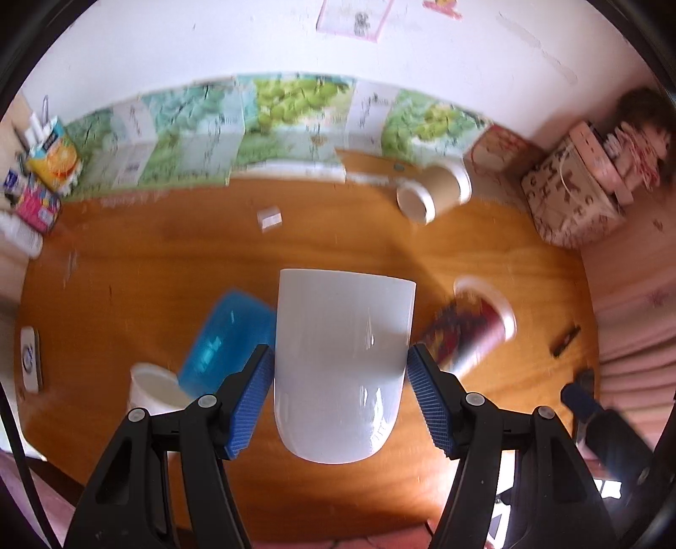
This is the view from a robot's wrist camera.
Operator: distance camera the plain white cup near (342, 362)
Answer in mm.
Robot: 95 mm
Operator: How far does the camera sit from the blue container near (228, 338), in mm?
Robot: 190 mm
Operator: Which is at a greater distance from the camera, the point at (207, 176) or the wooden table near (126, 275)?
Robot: the point at (207, 176)
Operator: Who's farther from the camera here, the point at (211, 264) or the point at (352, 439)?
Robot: the point at (211, 264)
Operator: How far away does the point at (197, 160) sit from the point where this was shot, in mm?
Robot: 297 mm
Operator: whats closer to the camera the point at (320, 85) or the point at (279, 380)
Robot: the point at (279, 380)
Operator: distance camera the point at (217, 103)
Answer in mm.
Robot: 267 mm
